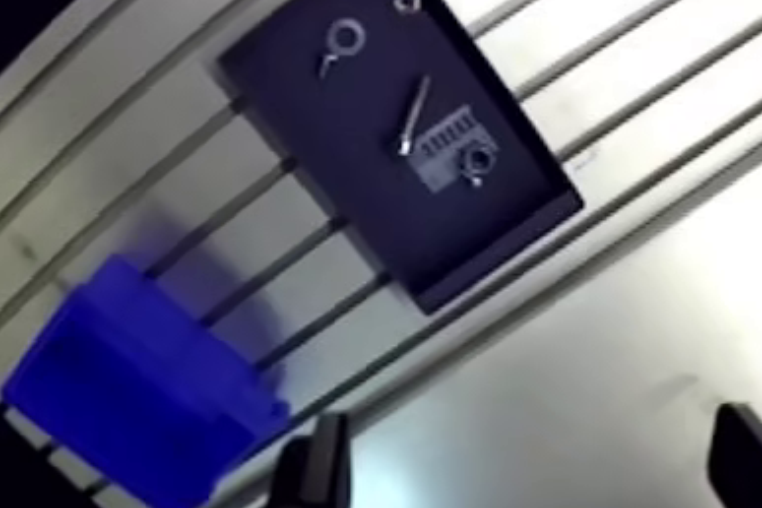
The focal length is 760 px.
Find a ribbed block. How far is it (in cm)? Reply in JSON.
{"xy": [459, 156], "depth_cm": 46.5}
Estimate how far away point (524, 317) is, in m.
0.516
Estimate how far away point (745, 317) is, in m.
0.523
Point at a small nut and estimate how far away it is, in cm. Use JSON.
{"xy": [408, 0], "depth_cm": 42.0}
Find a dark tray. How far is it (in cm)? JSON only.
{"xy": [447, 241], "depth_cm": 49.1}
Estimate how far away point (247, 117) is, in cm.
45.2
